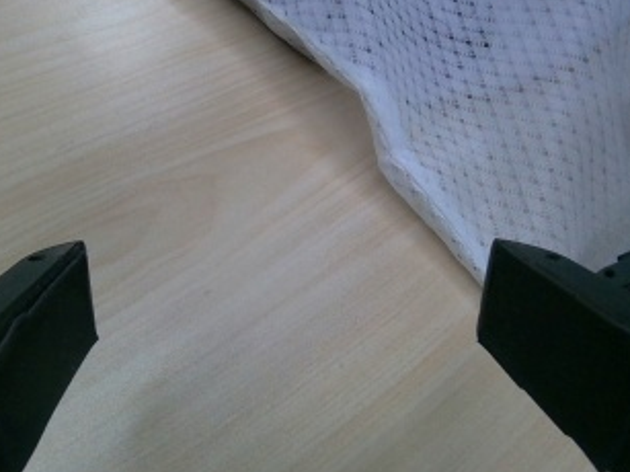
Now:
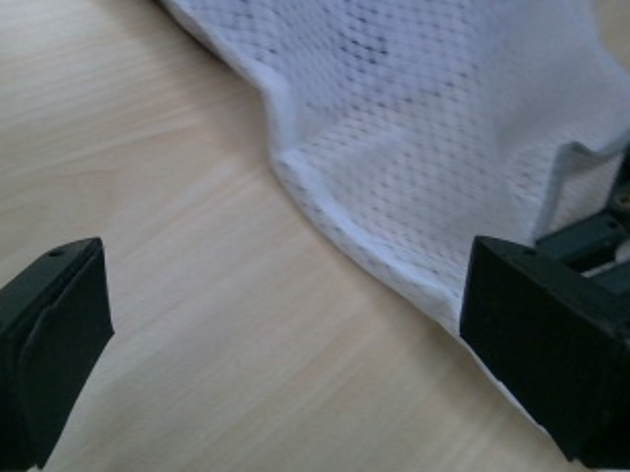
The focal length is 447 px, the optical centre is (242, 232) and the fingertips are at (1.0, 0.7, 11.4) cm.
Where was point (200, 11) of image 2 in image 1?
[292, 16]
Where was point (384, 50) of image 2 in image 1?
[487, 42]
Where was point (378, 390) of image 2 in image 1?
[493, 400]
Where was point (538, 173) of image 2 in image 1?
out of view
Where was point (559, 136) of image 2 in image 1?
out of view
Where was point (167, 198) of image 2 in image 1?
[266, 200]
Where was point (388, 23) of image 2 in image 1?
[490, 14]
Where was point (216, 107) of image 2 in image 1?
[309, 109]
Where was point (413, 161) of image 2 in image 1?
[532, 157]
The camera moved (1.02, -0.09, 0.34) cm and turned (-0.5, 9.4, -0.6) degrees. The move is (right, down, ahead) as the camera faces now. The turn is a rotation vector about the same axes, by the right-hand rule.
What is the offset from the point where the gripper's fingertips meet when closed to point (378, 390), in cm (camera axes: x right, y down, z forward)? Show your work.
Same point in image 1: (493, 400)
Lens distortion: small
Without the rotation = (493, 400) rotated by (0.5, -9.4, 0.6) degrees = (402, 386)
Shift in x = 402 - 378 = 24 px
Pixels from centre = 402 - 242 = 160 px
Depth = (focal length * move right - pixels from centre * move ahead) / shift = (447 * 1.02 - 160 * 0.34) / 24 = (455.94 - 54.4) / 24 = 401.54 / 24 = 16.7 cm
Right of the camera = (x - centre x) * depth / focal length = (378 - 242) * 16.7 / 447 = 5.1 cm
Down from the camera = (y - centre y) * depth / focal length = (390 - 232) * 16.7 / 447 = 5.9 cm
From the fingertips = (right, down, depth) - fingertips = (5.1, 5.9, 16.7) - (1.0, 0.7, 11.4) = (4.1, 5.2, 5.3) cm
Would closing now pinch that exact spot? no
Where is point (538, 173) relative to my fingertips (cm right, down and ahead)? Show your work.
Same point in image 1: out of view, so can't triangulate
Depth ≈ 23.9 cm
Right of the camera ≈ 16.0 cm
Down from the camera ≈ -3.2 cm
From the fingertips = (right, down, depth) - fingertips = (16.0, -3.2, 23.9) - (1.0, 0.7, 11.4) = (15.0, -3.9, 12.5) cm
Would closing now pinch that exact spot? no
